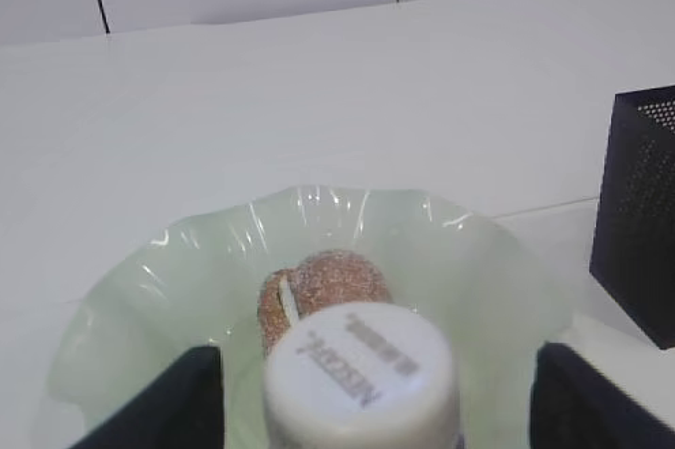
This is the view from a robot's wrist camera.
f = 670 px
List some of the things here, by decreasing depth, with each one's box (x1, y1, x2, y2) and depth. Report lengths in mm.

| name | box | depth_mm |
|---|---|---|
| brown round food item | [290, 250, 392, 317] | 289 |
| brown round food item | [257, 269, 293, 355] | 285 |

